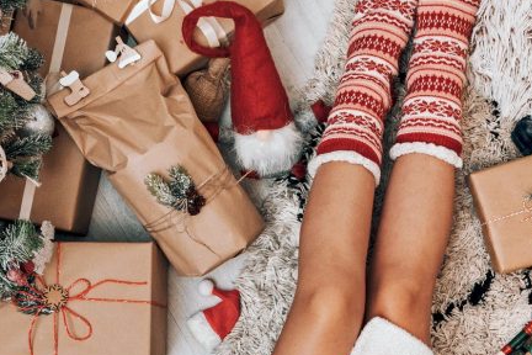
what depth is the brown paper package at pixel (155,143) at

About 1.37 m from the camera.

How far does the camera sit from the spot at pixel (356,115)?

Around 1.40 m.

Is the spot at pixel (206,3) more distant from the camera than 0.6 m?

Yep

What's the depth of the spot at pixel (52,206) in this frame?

That's 1.40 m.

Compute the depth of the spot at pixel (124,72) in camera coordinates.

I'd estimate 1.34 m.

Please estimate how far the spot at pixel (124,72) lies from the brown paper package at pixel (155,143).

Roughly 0.11 m in a straight line.

